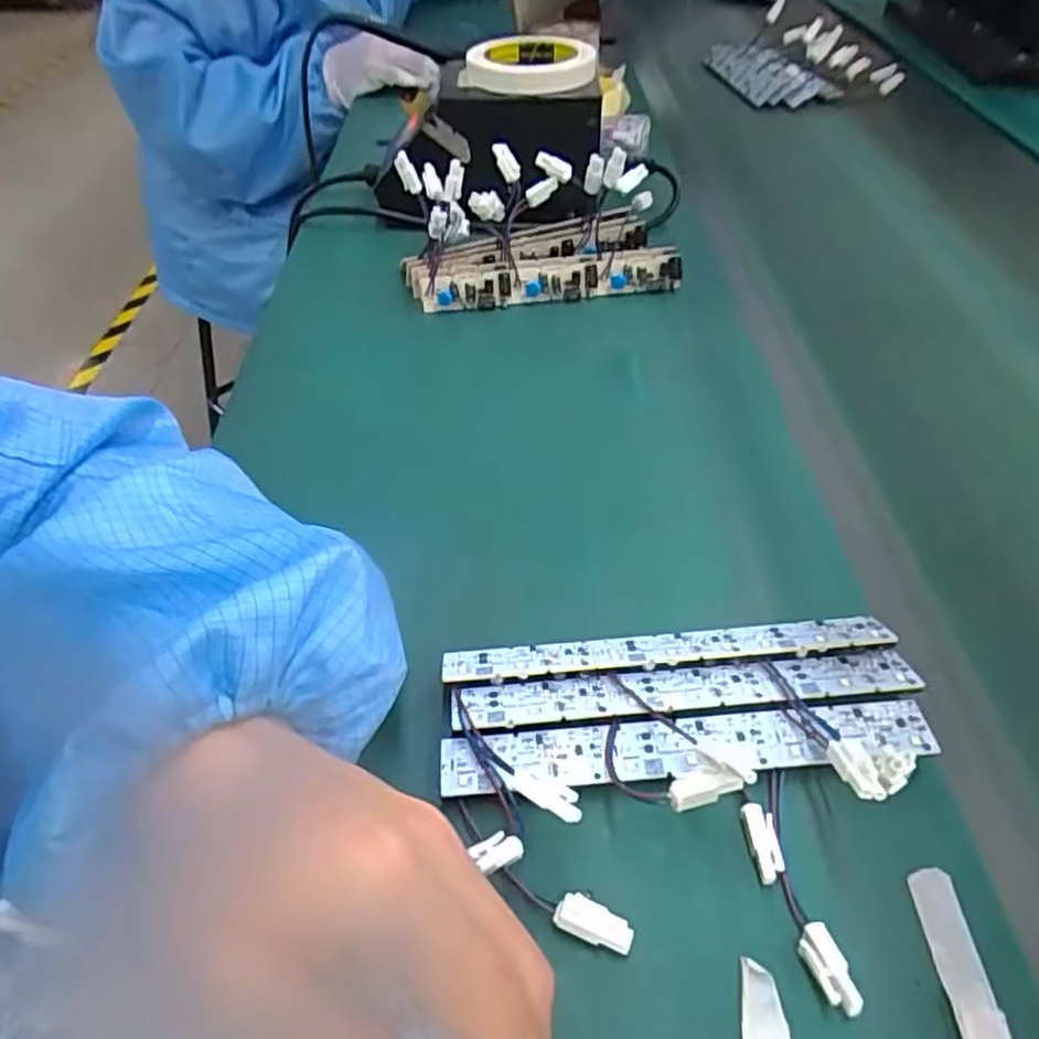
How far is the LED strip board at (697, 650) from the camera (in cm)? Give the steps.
Edges: (442, 670), (888, 632)
True span ~ 19.1 cm
Apparent span = sqrt((888 - 442)**2 + (670 - 632)**2) = 448 px
Focal length ~ 740 px
Distance from the camera = focal length * true span / apparent span = 740 * 19.1 / 448 = 31.5 cm
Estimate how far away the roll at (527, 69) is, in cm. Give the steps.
Edges: (462, 68), (597, 67)
True span ~ 11.1 cm
Apparent span = sqrt((597 - 462)**2 + (68 - 67)**2) = 135 px
Distance from the camera = focal length * true span / apparent span = 740 * 11.1 / 135 = 60.8 cm
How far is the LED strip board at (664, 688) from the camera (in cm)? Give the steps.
Edges: (467, 709), (914, 670)
True span ~ 18.5 cm
Apparent span = sqrt((914 - 467)**2 + (709 - 670)**2) = 449 px
Distance from the camera = focal length * true span / apparent span = 740 * 18.5 / 449 = 30.5 cm
